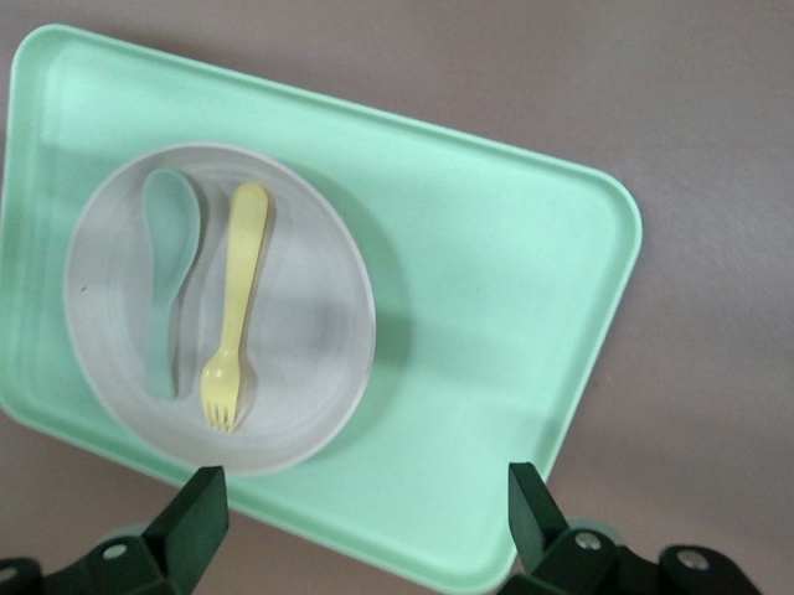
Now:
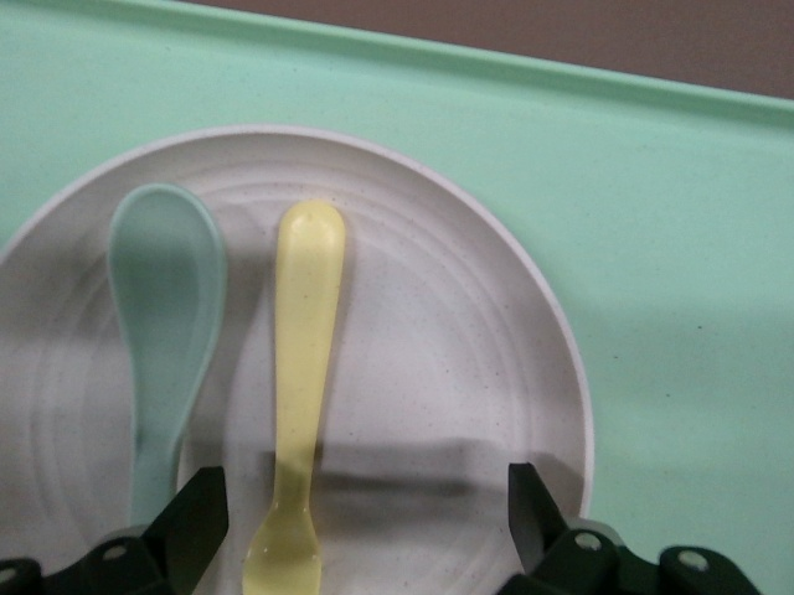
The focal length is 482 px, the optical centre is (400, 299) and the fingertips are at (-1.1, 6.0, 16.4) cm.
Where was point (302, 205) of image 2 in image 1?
[246, 185]
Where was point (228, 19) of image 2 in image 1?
[215, 71]
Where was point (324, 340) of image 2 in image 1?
[252, 255]
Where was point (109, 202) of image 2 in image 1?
[144, 173]
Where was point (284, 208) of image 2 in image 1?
[237, 185]
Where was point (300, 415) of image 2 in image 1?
[237, 294]
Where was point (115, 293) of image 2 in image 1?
[147, 221]
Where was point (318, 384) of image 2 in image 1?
[248, 279]
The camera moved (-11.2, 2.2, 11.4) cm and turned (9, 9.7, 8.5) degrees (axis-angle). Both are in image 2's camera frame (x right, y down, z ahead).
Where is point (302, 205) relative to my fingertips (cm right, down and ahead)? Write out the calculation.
Same point in image 1: (246, 185)
Lens distortion: small
Without the rotation = (246, 185) rotated by (-9, -9.7, -8.5) degrees = (144, 288)
Parallax in x = 144 - 302 = -158 px
Pixels from centre = 144 - 400 = -256 px
Depth = (focal length * move right - pixels from centre * move ahead) / parallax = (482 * (-11.2) - (-256) * 11.4) / (-158) = (-5398.4 - (-2918.4)) / (-158) = -2480 / (-158) = 15.7 cm
Right of the camera = (x - centre x) * depth / focal length = (302 - 400) * 15.7 / 482 = -3.2 cm
Down from the camera = (y - centre y) * depth / focal length = (205 - 299) * 15.7 / 482 = -3.1 cm
Offset = (right, down, depth) - fingertips = (-3.2, -3.1, 15.7) - (-1.1, 6.0, 16.4) = (-2.1, -9.1, -0.7) cm
Between the fingers? no
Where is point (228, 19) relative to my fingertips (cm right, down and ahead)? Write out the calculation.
Same point in image 1: (215, 71)
Lens distortion: small
Without the rotation = (215, 71) rotated by (-9, -9.7, -8.5) degrees = (100, 178)
Parallax in y = 178 - 19 = 159 px
Pixels from centre = 178 - 299 = -121 px
Depth = (focal length * move down - pixels from centre * move ahead) / parallax = (482 * 2.2 - (-121) * 11.4) / 159 = (1060.4 - (-1379.4)) / 159 = 2439.8 / 159 = 15.3 cm
Right of the camera = (x - centre x) * depth / focal length = (228 - 400) * 15.3 / 482 = -5.5 cm
Down from the camera = (y - centre y) * depth / focal length = (19 - 299) * 15.3 / 482 = -8.9 cm
Offset = (right, down, depth) - fingertips = (-5.5, -8.9, 15.3) - (-1.1, 6.0, 16.4) = (-4.4, -14.9, -1.1) cm
Between the fingers? no
